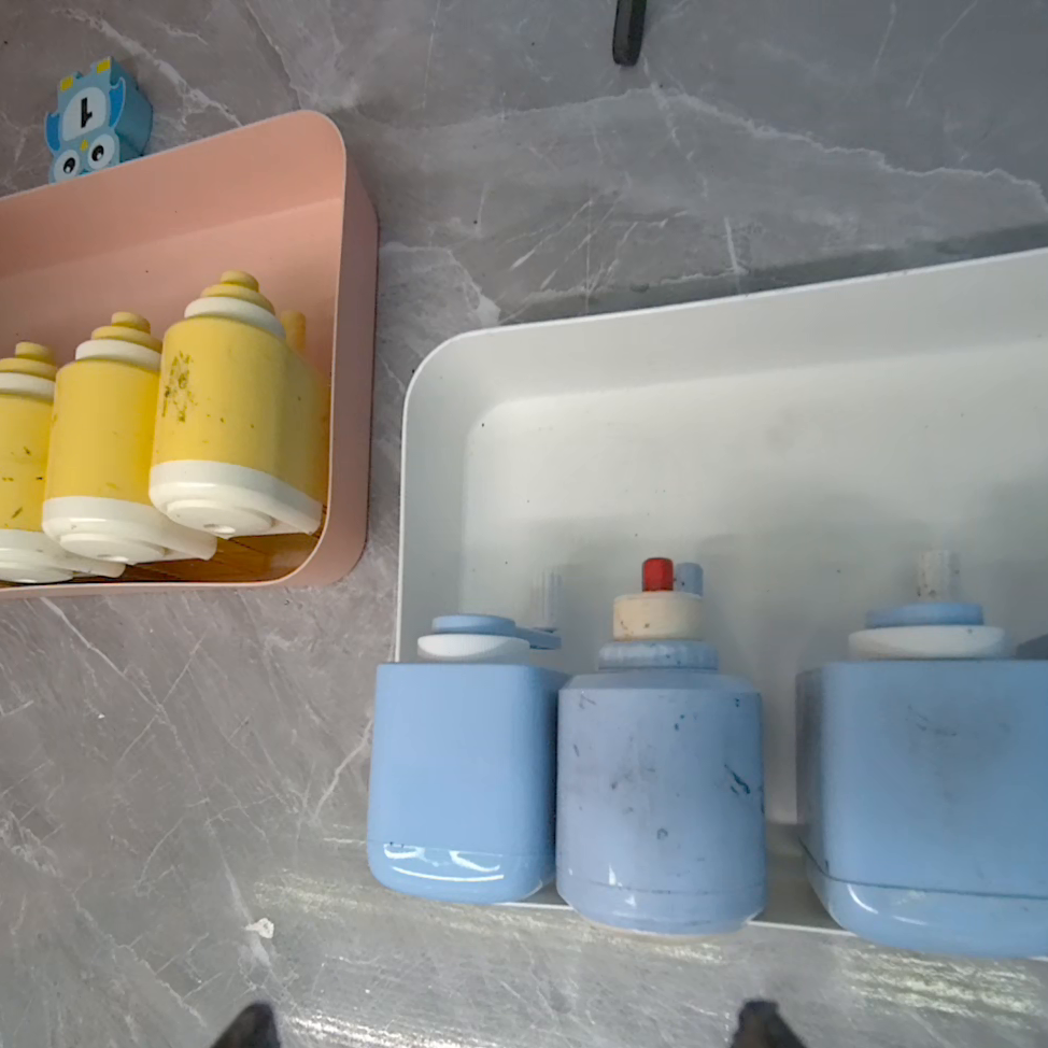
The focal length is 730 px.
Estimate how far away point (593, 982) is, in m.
0.265
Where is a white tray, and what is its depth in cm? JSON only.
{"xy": [1035, 410], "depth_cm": 23.8}
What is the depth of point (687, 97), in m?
0.291
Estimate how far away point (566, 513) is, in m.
0.285
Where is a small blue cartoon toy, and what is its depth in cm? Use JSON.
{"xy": [102, 110], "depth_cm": 37.2}
